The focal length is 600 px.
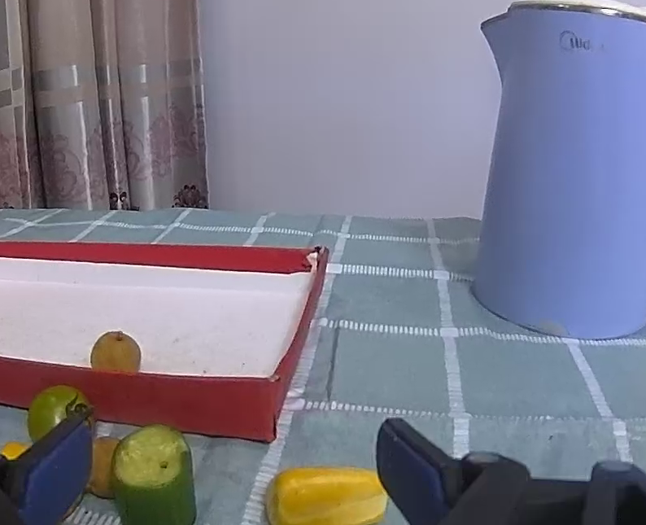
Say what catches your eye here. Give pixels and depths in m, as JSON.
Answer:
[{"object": "blue kettle", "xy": [595, 172], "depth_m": 0.377}]

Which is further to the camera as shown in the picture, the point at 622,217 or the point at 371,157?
the point at 371,157

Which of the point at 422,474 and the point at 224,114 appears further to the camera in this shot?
the point at 224,114

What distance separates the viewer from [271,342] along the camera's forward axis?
379 millimetres

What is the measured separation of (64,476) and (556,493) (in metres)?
0.088

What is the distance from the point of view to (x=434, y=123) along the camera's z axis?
1.215 m

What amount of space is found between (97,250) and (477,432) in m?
0.326

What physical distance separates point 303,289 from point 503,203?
6.30 inches

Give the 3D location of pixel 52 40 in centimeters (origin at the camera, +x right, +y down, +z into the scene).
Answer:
(-45.6, -39.2, 92.5)

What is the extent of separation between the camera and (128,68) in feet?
3.781

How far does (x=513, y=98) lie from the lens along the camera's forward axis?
0.409 m

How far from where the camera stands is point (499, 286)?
17.06 inches

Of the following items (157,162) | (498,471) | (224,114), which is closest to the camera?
(498,471)

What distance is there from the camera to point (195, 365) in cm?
35.1

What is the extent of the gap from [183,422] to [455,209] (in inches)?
41.17

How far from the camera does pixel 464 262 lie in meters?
0.538

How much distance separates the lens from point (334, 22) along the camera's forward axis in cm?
122.4

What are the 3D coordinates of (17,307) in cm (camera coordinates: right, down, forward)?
(-23.1, 3.3, 41.8)
